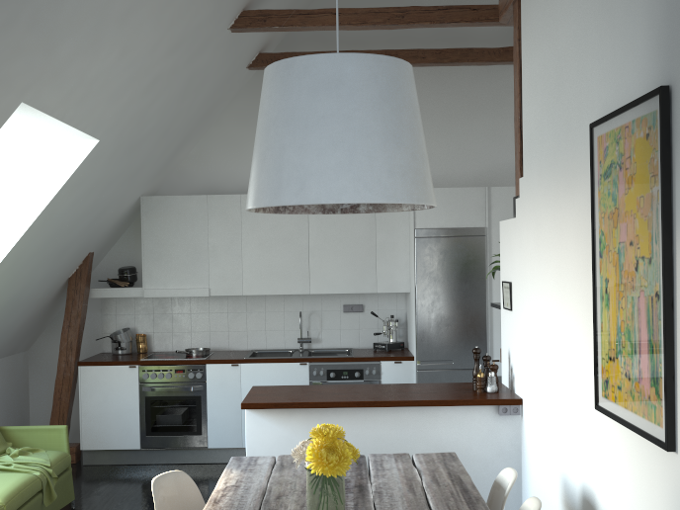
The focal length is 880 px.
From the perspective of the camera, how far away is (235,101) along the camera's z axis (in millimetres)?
8301

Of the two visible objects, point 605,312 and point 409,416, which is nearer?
point 605,312

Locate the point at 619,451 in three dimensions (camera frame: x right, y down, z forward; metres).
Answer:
(1.09, 0.77, 3.42)

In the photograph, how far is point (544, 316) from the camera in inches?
183

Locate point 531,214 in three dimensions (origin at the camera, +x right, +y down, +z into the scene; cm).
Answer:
(107, -22, 492)

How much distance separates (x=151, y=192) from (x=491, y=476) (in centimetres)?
433

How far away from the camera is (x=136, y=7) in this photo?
15.8 ft

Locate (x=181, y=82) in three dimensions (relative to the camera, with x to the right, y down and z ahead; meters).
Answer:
(-1.17, -1.27, 6.49)

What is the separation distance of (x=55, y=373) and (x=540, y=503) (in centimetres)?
600

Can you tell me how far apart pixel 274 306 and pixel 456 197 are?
2.04 metres

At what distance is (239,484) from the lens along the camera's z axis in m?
3.83

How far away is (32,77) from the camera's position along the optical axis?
4297 millimetres

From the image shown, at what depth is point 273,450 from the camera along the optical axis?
526 centimetres

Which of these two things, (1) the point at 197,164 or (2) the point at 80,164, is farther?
(1) the point at 197,164

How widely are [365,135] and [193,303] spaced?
563 centimetres

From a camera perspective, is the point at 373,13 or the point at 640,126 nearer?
the point at 640,126

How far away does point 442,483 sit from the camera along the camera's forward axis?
149 inches

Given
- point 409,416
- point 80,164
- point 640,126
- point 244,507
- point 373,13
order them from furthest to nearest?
1. point 373,13
2. point 80,164
3. point 409,416
4. point 244,507
5. point 640,126

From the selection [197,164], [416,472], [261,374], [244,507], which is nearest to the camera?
[244,507]

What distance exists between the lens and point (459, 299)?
7.52m

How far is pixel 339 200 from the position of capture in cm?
287

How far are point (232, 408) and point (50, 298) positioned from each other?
1874 millimetres

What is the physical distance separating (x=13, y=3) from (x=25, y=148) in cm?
230
